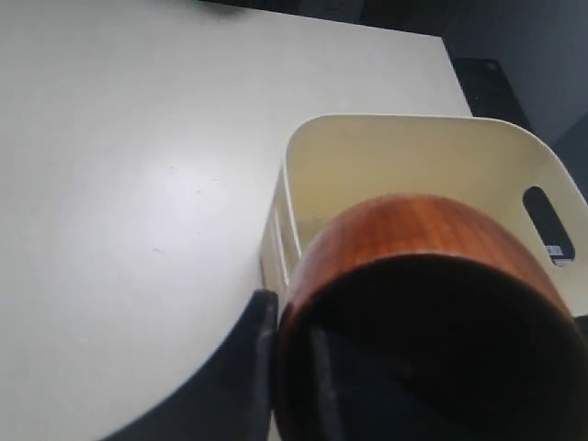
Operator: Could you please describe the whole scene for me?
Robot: A reddish-brown, cup-like object with a dark interior is close to the camera at the lower right. Behind it, a cream-colored open container with a slot in its side stands on a plain, pale surface. The area beyond the surface at the upper right is dark grey.
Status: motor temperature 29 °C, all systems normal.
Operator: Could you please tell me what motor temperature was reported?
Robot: 29 °C
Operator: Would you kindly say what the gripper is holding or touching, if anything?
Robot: It appears to be holding a reddish-brown, rounded object with a dark, open inside.
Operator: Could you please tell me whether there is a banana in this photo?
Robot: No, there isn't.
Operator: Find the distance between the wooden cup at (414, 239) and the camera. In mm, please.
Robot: 96
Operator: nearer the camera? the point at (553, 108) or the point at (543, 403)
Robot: point at (543, 403)
